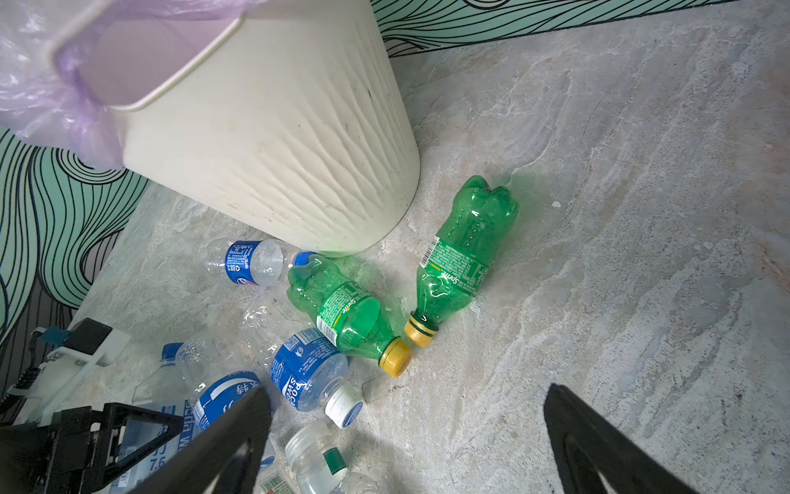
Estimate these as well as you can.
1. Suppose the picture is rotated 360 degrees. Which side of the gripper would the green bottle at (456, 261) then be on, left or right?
Right.
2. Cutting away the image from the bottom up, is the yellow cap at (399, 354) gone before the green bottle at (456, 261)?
Yes.
